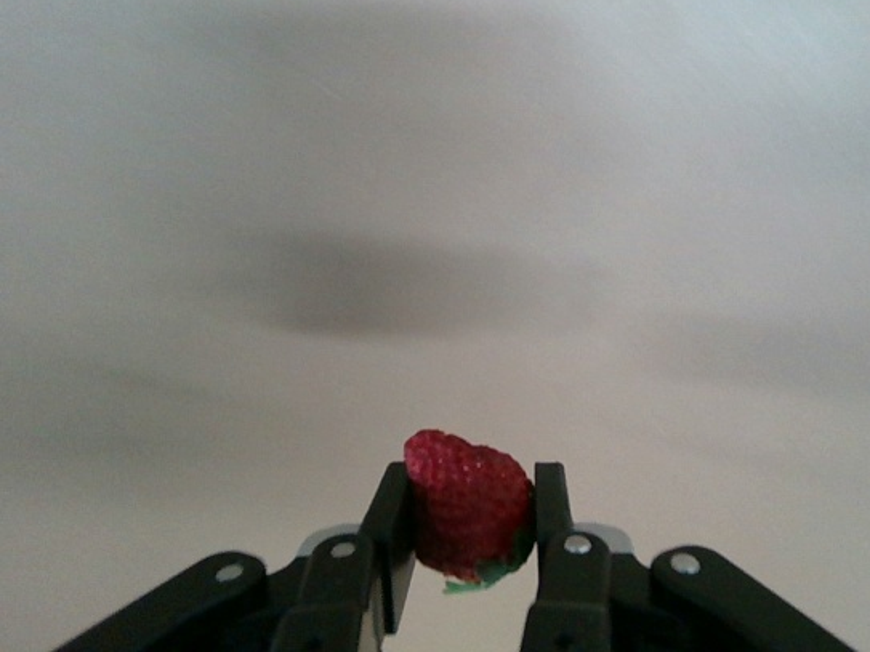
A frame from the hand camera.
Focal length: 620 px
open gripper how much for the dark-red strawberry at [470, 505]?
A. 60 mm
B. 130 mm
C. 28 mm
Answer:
C. 28 mm
